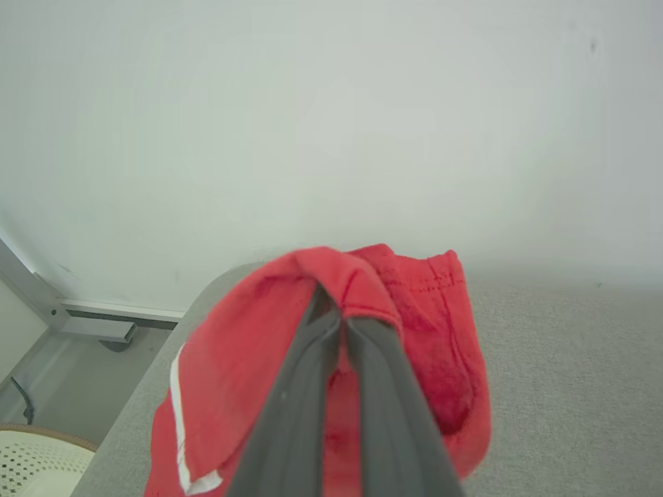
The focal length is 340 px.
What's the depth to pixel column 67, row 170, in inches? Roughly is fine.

In this image, the depth of pixel column 67, row 170 is roughly 20 in.

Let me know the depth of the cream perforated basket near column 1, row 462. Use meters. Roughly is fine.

The camera sees the cream perforated basket near column 1, row 462 at a depth of 0.52 m.

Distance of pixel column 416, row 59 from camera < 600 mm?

Yes.

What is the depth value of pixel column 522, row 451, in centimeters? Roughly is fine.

Relative to the camera, pixel column 522, row 451 sits at a depth of 24 cm.

